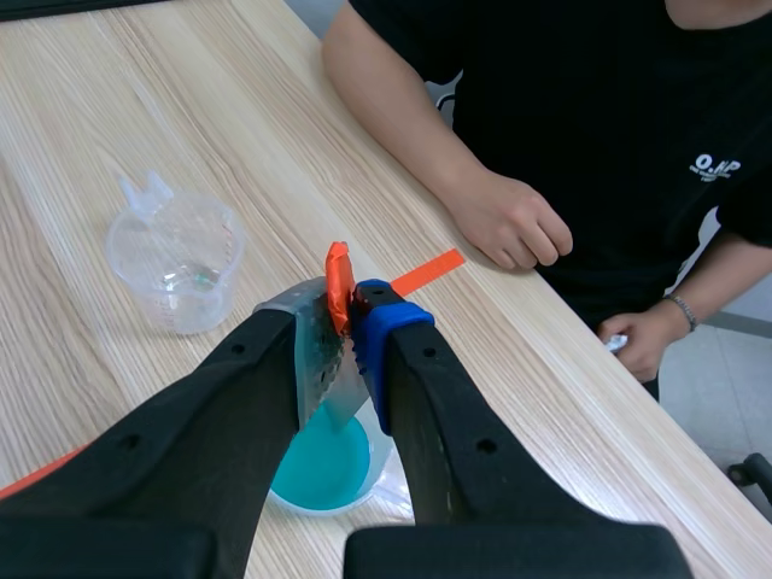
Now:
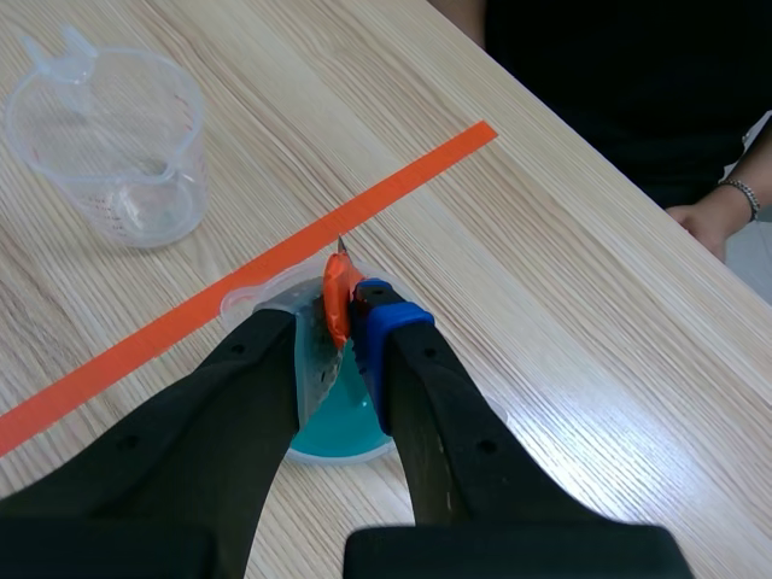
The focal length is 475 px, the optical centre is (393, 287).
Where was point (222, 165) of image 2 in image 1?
[247, 270]
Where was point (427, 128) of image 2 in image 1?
[409, 251]
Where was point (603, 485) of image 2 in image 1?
hidden
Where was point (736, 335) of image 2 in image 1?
[641, 440]
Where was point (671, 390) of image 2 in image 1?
[584, 481]
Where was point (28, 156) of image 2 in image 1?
[117, 268]
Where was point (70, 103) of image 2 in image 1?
[146, 224]
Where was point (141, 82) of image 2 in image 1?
[199, 213]
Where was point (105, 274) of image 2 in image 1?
[149, 351]
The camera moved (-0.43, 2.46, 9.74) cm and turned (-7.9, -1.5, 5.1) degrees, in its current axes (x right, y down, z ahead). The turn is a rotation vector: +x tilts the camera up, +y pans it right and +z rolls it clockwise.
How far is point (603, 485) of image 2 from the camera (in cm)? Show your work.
Match in image 1: hidden, so can't triangulate
Depth by eye ≈ 29.5 cm
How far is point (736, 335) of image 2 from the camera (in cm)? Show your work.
Match in image 1: (641, 440)
Lens distortion: small
Without the rotation = (641, 440) rotated by (7.9, 1.5, -5.1) degrees = (659, 350)
Disparity in x = 659 − 736 = -77 px
Pixels from centre = 659 − 393 = 266 px
Depth = (focal length × move right − pixels from centre × move ahead) / disparity = (475 × (-0.43) − 266 × 9.74) / (-77) = (-204.25 − 2590.84) / (-77) = -2795.09 / (-77) = 36.3 cm
